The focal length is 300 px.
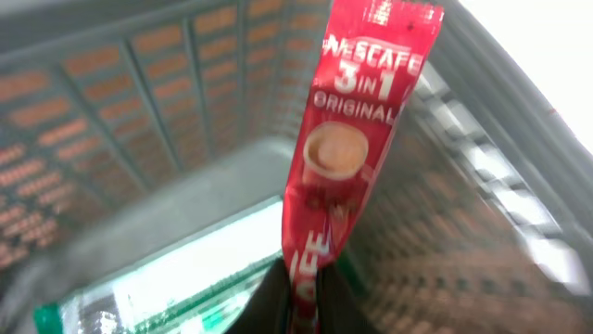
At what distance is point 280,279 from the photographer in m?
0.08

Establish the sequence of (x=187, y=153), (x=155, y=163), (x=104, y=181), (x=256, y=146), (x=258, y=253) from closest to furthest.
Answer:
(x=104, y=181) < (x=155, y=163) < (x=187, y=153) < (x=258, y=253) < (x=256, y=146)

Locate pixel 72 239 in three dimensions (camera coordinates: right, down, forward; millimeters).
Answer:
(-229, 73, 302)

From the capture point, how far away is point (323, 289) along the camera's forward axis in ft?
0.23

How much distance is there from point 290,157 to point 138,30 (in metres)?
0.24

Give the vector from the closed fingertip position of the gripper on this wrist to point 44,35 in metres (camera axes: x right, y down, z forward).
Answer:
(-0.121, -0.097, 0.048)

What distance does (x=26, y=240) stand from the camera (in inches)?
10.36

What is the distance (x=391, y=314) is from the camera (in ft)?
0.97

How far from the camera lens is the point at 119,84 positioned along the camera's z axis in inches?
7.42

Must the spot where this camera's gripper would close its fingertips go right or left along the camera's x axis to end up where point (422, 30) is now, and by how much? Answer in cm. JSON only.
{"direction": "right", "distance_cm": 3.3}

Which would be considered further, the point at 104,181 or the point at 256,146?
the point at 256,146

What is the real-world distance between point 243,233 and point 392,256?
0.16 meters

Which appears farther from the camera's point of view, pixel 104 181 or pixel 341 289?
pixel 104 181

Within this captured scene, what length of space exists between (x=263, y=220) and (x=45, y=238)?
0.685ft

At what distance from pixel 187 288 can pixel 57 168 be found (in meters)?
0.17

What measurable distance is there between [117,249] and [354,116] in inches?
12.73

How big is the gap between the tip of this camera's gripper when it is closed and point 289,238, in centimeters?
2.0

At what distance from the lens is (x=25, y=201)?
0.737 feet

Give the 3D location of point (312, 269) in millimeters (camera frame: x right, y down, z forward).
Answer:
(4, 27, 80)

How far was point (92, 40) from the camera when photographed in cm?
15.6

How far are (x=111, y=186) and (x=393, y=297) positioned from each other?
0.29 metres

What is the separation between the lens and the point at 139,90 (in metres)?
0.20

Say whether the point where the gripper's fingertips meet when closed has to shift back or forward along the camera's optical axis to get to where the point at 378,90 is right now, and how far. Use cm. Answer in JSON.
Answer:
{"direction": "back", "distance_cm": 1.7}

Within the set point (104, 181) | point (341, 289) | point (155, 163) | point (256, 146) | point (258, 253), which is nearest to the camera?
point (341, 289)

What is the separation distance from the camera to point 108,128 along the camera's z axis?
0.699ft

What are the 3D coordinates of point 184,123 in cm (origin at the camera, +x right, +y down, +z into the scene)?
(-9.9, -3.8, 26.2)

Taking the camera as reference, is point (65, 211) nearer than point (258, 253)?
Yes
